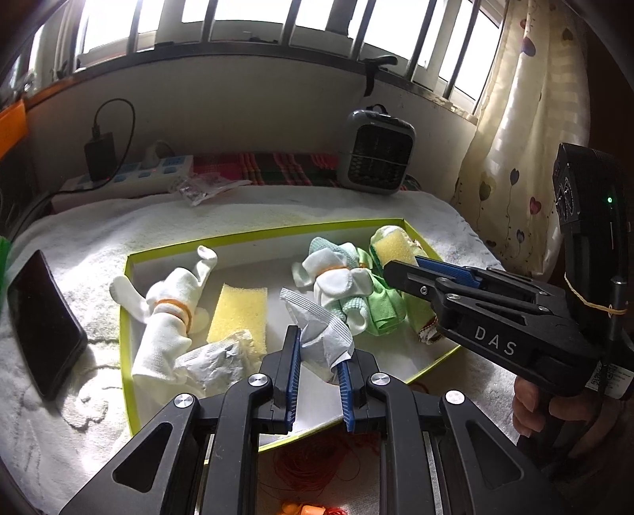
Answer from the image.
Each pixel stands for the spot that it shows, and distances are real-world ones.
Between point column 495, row 342 and point column 195, row 227, the distance is 0.260 m.
The distance from the camera to point column 495, row 342 is 0.079 m.
Point column 306, row 372 and point column 235, row 361 are 0.053 m apart.
Depth-wise, of point column 306, row 372 and point column 258, row 261, the nearer is point column 306, row 372.
Of point column 274, row 159 and point column 235, row 361, the one in front from the camera's view is point column 235, row 361.
The segment joining point column 274, row 159 and point column 377, row 473 has a length of 0.465 m.
Of the pair point column 377, row 473 and point column 195, row 227, the one farther out is point column 195, row 227.
